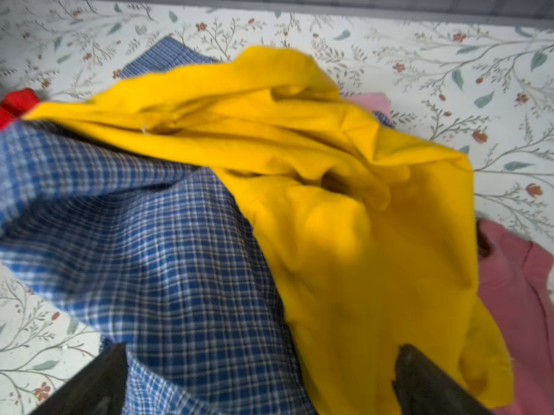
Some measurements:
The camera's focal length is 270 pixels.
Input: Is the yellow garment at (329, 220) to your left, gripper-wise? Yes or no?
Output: No
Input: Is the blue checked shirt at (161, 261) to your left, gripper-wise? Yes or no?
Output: Yes
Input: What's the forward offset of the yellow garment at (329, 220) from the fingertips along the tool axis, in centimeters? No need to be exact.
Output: 5 cm
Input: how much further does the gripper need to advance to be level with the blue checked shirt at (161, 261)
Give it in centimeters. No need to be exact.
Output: 4 cm
